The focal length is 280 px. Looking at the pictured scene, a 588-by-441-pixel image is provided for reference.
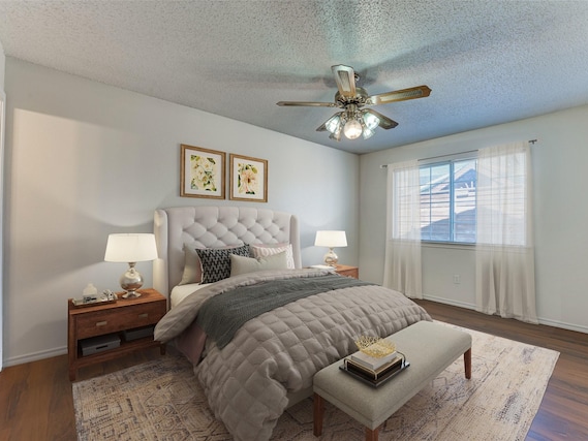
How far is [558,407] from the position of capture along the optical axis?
1.81 meters

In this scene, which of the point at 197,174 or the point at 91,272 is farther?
the point at 197,174

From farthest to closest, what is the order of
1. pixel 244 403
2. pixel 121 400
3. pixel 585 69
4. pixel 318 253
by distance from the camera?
pixel 318 253 > pixel 585 69 > pixel 121 400 > pixel 244 403

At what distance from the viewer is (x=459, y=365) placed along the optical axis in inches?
92.6

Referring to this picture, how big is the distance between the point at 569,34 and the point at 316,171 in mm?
3171

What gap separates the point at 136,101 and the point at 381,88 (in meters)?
2.47

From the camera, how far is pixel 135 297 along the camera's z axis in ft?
8.35

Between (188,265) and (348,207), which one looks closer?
(188,265)

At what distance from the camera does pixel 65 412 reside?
5.99 feet

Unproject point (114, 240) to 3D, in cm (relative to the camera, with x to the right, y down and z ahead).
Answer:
(-150, 17, 243)

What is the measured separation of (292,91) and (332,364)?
8.01ft

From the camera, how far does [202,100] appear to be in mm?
3123

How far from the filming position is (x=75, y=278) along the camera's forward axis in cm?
265

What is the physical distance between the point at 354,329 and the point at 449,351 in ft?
2.02

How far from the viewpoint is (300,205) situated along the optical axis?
4.41 metres

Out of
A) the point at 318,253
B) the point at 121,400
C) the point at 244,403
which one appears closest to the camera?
the point at 244,403

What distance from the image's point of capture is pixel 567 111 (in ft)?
10.2

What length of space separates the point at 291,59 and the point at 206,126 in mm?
1563

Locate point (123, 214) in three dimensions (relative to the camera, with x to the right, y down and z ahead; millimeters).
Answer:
(-1696, -62, 2890)

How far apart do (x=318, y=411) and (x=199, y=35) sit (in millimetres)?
2555

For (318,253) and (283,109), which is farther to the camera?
(318,253)

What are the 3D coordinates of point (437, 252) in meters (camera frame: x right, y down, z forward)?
(2.19, 0.49, 4.24)

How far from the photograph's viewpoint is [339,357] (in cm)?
173
